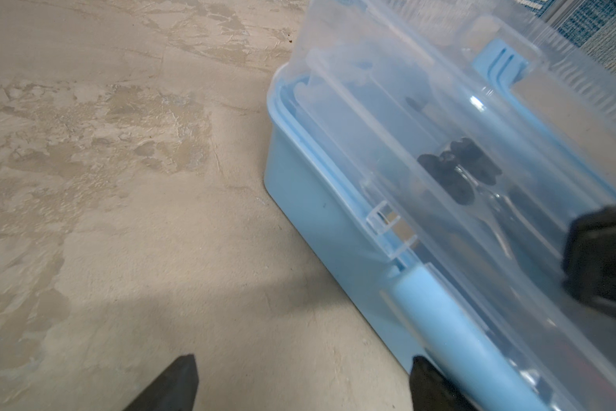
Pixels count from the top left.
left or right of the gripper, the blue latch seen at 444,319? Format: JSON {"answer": "right"}
